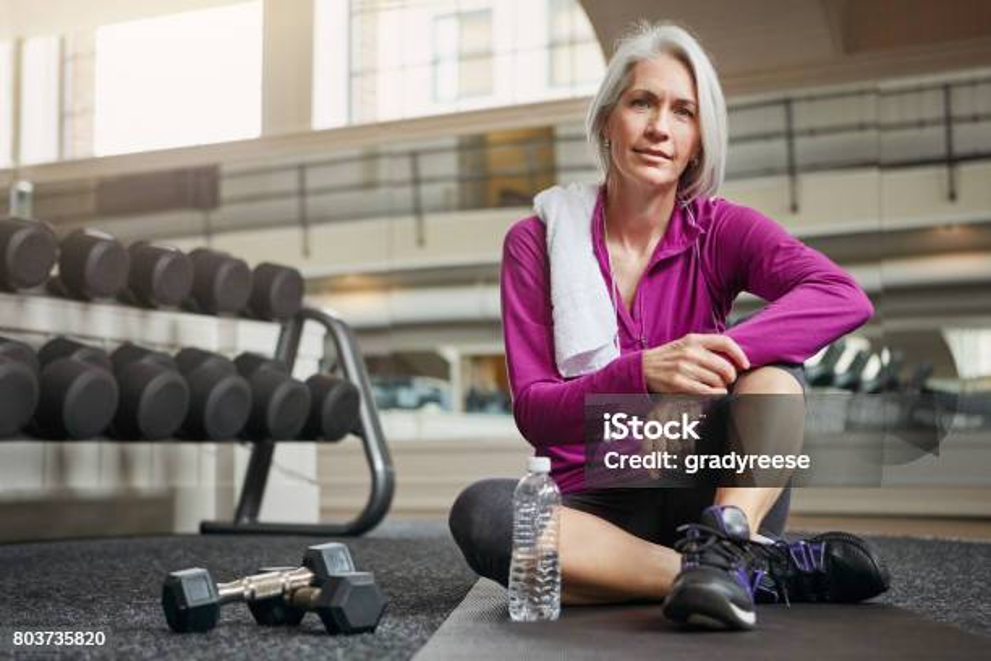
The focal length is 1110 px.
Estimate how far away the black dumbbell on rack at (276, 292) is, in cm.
333.8
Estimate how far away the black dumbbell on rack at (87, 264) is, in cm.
293.2
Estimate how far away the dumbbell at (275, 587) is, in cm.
143.6
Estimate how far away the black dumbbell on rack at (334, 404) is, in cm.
322.5
